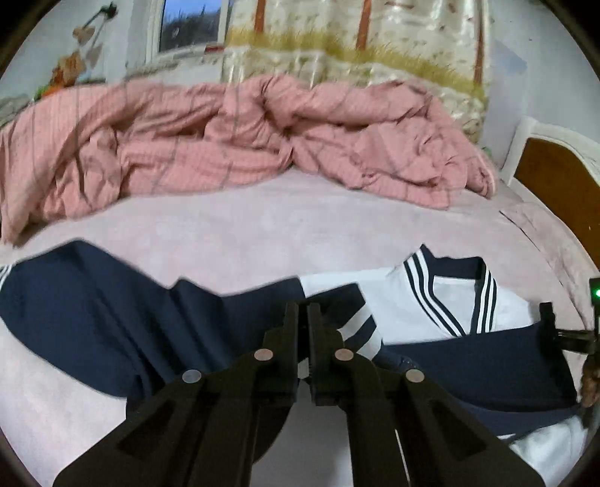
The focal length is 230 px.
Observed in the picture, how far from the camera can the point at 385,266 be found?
0.294 metres

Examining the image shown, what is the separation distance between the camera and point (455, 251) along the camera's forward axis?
336 millimetres

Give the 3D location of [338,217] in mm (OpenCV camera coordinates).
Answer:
(64, -52, 367)

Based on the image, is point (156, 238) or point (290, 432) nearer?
point (290, 432)

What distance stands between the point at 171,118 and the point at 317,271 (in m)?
0.428

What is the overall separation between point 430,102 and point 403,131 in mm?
261

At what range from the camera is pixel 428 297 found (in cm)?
26.0

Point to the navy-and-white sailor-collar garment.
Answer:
(431, 311)

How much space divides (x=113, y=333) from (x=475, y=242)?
58.8 centimetres

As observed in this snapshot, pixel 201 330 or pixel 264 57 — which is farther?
pixel 264 57

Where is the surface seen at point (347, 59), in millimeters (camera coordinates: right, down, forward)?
(204, -795, 701)

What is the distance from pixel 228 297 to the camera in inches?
8.67

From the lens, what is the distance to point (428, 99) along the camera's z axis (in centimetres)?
52.8

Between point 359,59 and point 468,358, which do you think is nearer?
point 468,358

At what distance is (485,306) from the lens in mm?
249

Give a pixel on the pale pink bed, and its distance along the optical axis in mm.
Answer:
(263, 225), 333 mm

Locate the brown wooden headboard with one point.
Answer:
[554,179]

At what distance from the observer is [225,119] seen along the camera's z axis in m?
0.384

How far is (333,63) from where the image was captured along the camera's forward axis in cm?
70.5

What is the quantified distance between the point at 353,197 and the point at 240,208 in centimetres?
20.9

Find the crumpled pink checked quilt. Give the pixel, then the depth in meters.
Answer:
(243, 138), 0.417 meters
